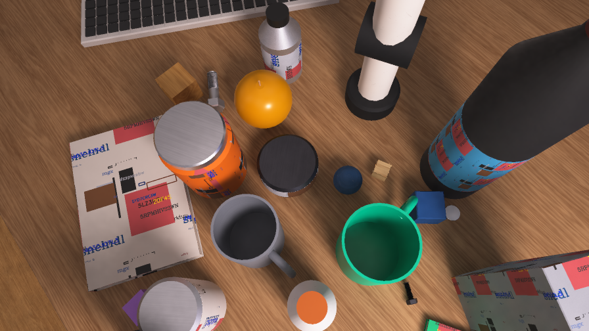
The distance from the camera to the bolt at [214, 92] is 562 millimeters.
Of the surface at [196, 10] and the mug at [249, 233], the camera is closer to the mug at [249, 233].
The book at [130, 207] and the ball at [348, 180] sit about 299 millimeters from each other.
